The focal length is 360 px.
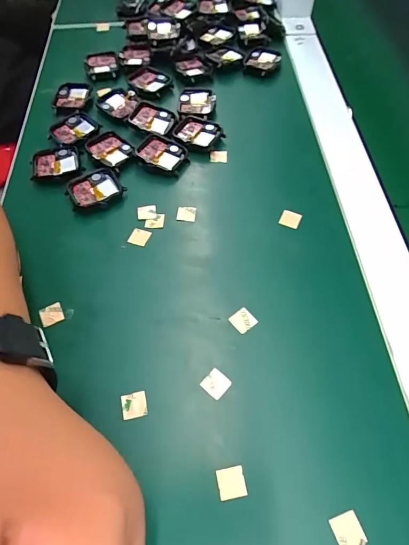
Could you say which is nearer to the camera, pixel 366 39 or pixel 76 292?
pixel 76 292

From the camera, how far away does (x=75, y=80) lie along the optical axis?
40.0 cm

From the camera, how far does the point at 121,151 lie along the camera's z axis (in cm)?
34.6

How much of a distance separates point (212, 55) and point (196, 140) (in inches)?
5.72

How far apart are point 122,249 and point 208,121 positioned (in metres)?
0.163

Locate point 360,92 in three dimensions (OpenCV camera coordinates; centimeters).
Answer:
(30.3, -34.9, 70.7)

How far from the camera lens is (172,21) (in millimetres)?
429

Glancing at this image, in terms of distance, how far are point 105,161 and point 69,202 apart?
2.10 inches

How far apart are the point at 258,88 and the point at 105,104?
17.6 cm

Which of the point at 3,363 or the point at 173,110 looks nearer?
the point at 3,363

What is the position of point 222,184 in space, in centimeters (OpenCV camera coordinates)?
(1.7, -8.2, 33.9)

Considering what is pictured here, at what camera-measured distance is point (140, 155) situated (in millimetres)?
337

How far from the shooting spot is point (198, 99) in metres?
0.385

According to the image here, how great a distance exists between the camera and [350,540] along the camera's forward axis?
0.644ft

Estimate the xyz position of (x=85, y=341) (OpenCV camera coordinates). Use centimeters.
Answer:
(-8.5, 4.9, 26.0)

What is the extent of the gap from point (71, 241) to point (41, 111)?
0.172m

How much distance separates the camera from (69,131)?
36.3 centimetres

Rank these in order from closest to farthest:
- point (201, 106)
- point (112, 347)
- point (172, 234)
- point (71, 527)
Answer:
point (71, 527) < point (112, 347) < point (172, 234) < point (201, 106)

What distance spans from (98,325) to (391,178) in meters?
0.918

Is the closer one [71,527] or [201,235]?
[71,527]

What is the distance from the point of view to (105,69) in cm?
41.7

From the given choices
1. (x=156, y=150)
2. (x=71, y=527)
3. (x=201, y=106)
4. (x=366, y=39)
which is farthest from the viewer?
(x=366, y=39)

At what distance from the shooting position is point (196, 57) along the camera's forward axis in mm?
419
